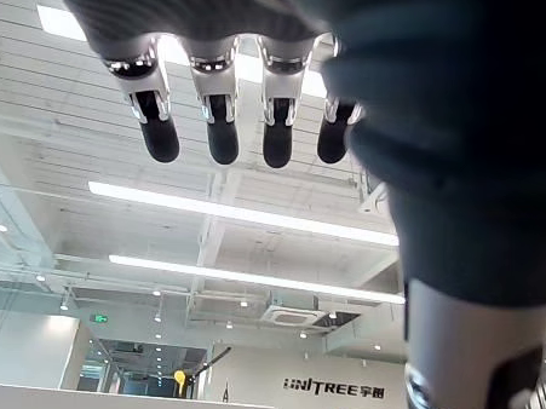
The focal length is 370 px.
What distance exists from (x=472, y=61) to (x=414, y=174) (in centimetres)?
1.5

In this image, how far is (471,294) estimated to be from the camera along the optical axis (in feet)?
0.165

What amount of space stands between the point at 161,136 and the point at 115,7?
12.1cm

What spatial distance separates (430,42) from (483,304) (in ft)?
0.113

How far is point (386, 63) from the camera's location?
49 mm

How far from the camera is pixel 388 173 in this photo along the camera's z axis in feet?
0.172

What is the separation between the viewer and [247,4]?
63 millimetres

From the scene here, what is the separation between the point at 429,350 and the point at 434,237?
21mm

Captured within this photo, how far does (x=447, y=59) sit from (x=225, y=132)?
140mm

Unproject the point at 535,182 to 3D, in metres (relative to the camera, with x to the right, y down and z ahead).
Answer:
(0.031, -0.003, 0.045)

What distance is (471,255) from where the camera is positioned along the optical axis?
49 mm

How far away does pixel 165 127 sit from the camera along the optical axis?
17.8cm

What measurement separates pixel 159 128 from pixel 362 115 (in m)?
0.137

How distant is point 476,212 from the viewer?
0.155 feet

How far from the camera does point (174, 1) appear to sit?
61 mm

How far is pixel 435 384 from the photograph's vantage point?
59mm

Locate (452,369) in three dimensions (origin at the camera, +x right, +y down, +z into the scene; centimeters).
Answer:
(2.8, 2.6, 5.7)

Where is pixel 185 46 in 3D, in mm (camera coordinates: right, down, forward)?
(-18, -32, 76)
